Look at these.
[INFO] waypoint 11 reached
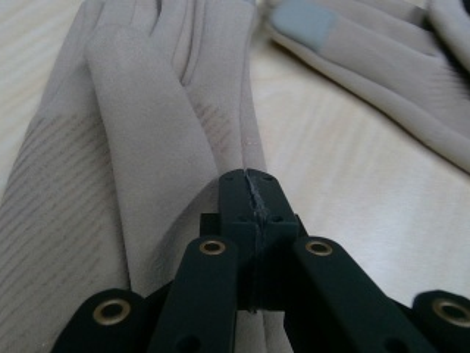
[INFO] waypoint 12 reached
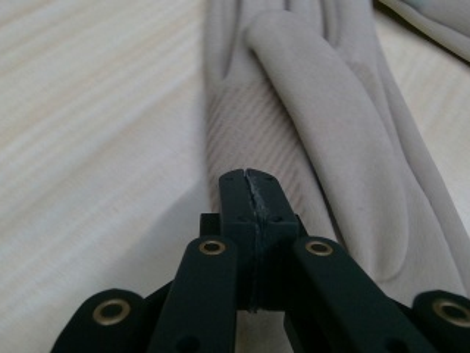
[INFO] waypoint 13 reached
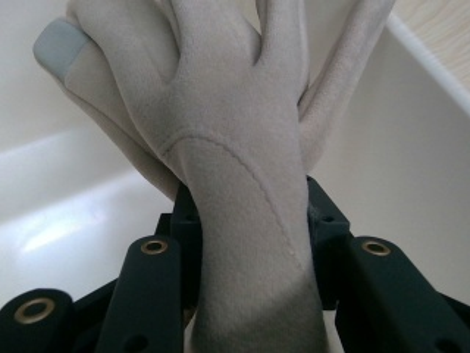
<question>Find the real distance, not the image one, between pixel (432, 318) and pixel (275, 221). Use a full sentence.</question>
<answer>Pixel (432, 318) and pixel (275, 221) sit about 1.4 inches from each other.</answer>
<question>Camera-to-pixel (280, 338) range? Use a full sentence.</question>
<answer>Looking through the camera, pixel (280, 338) is about 2.8 inches away.</answer>
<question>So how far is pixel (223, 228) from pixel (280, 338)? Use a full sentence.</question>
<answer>The vector from pixel (223, 228) to pixel (280, 338) has a length of 1.1 inches.</answer>
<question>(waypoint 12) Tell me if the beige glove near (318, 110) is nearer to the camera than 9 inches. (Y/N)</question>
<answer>Y</answer>
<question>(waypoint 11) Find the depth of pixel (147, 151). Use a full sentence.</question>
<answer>Pixel (147, 151) appears at a camera distance of 3.8 inches.</answer>
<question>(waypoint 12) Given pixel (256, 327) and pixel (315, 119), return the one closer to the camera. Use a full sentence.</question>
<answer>Measured from the camera, the closer of pixel (256, 327) and pixel (315, 119) is pixel (256, 327).</answer>
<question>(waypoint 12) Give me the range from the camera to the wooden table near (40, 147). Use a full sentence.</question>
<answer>Along the camera's viewing axis, the wooden table near (40, 147) is 4.6 inches out.</answer>
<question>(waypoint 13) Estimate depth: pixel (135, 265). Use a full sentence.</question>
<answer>Pixel (135, 265) lies at roughly 2.7 inches from the camera.</answer>
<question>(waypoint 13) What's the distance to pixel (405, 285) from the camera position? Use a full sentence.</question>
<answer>The range from the camera to pixel (405, 285) is 2.5 inches.</answer>
